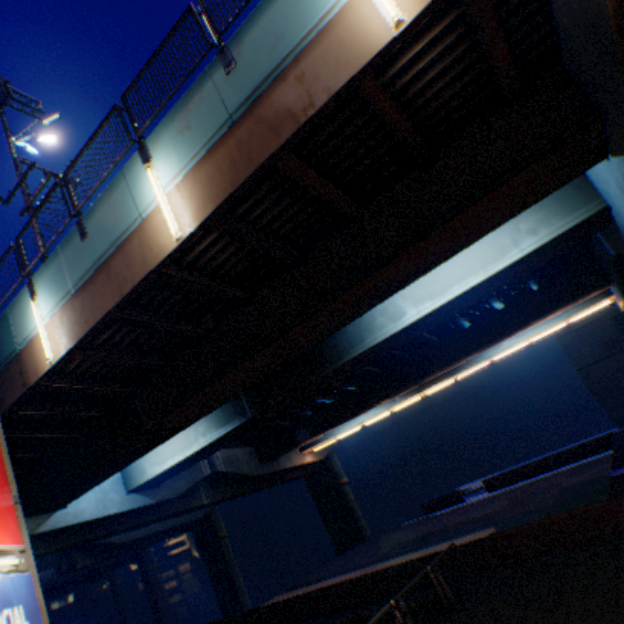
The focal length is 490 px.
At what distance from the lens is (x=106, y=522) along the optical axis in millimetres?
21800

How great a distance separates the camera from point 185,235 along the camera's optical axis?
9.63 m

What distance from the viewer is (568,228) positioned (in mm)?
14709

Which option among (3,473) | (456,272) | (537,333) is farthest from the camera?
(537,333)

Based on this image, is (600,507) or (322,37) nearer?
(322,37)

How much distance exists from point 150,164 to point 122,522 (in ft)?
63.6

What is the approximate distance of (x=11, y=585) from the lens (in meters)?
5.85

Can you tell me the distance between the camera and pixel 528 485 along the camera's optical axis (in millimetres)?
29964

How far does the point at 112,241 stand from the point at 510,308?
20674 millimetres

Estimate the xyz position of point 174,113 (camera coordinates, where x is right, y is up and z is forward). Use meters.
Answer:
(-2.84, 3.91, 10.09)

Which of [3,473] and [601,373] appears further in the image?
[601,373]

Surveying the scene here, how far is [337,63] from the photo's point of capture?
834cm

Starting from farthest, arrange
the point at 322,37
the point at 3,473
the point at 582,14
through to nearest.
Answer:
the point at 322,37
the point at 582,14
the point at 3,473

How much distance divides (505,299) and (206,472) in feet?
60.9

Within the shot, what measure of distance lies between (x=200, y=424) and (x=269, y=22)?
15.5 metres

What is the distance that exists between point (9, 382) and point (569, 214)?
52.7 ft

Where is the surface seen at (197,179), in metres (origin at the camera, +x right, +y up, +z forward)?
(-2.28, 2.50, 9.62)

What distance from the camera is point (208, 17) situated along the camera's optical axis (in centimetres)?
973

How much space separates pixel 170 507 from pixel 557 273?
75.4 feet

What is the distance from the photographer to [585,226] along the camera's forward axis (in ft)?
49.8

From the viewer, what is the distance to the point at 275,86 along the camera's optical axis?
8.92 meters

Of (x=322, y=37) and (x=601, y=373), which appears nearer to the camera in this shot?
(x=322, y=37)

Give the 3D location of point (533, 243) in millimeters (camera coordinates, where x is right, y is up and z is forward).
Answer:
(6074, 1772, 15067)
